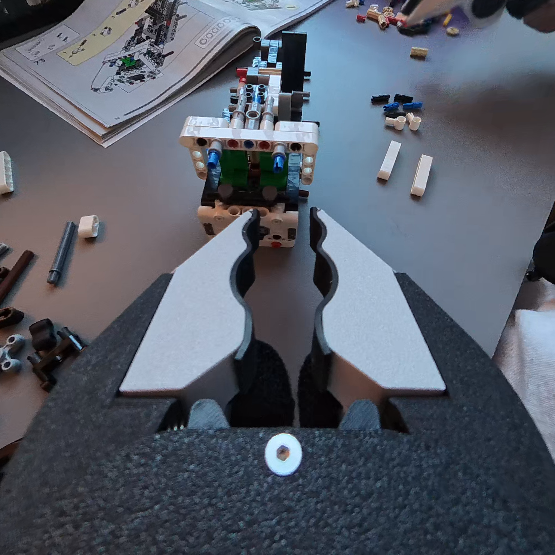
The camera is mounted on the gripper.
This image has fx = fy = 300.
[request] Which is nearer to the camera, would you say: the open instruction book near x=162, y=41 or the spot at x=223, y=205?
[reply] spot at x=223, y=205
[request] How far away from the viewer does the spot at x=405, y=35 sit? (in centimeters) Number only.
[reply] 29.9
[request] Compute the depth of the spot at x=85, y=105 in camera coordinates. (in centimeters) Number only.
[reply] 24.5
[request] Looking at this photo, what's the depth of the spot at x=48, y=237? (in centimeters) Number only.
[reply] 19.7
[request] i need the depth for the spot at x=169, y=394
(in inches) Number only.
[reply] 2.6
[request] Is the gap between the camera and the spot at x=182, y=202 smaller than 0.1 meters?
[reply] no
